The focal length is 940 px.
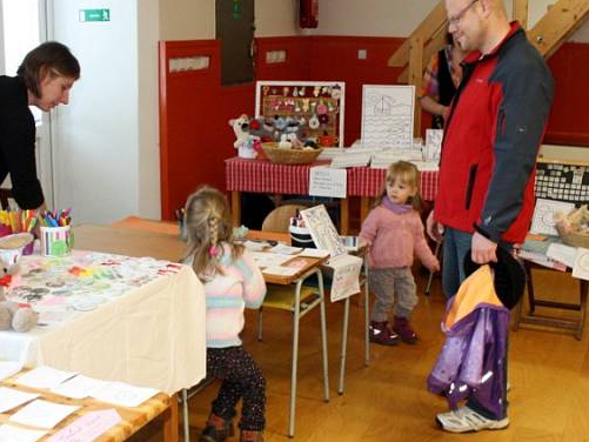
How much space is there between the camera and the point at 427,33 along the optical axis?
22.7 feet

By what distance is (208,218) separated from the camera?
3242mm

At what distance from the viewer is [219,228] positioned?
3278mm

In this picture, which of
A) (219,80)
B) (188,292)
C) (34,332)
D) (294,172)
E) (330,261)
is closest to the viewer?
(34,332)

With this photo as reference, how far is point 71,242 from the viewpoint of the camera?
3.40 metres

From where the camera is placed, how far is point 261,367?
452 centimetres

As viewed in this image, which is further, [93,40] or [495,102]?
[93,40]

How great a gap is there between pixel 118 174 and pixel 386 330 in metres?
2.10

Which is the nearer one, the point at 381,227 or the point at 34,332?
the point at 34,332

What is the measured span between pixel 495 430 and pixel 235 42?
4.14 m

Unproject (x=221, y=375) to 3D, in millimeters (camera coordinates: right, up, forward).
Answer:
(-267, -565, 3434)

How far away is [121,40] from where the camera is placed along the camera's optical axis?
5.76 meters

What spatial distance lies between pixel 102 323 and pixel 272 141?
325 centimetres

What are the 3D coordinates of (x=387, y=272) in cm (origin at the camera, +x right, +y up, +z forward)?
(47, -26, 479)

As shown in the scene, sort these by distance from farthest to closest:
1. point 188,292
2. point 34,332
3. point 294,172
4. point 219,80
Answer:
1. point 219,80
2. point 294,172
3. point 188,292
4. point 34,332

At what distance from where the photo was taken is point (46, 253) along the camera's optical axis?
3.32 metres

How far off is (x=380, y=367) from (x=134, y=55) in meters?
2.51

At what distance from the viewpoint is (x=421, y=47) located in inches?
267

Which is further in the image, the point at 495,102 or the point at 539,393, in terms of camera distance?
the point at 539,393

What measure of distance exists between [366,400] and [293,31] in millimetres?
4773

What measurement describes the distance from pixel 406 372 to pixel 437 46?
326cm

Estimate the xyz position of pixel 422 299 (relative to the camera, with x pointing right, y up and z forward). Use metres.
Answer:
(0.78, -0.47, 5.74)

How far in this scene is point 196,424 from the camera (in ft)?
12.6
